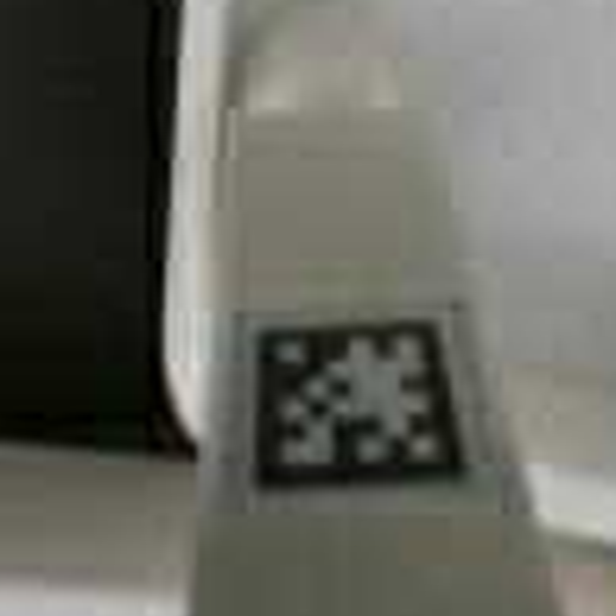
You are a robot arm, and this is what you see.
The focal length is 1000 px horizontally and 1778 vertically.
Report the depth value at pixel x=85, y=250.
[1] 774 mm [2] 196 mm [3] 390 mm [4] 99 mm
[2] 196 mm
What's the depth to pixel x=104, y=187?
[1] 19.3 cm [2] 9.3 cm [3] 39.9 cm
[1] 19.3 cm
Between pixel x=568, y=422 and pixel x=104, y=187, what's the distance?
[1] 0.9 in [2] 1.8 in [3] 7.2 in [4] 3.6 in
[4] 3.6 in
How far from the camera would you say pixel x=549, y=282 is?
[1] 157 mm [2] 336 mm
[1] 157 mm
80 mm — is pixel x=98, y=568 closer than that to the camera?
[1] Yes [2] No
[2] No
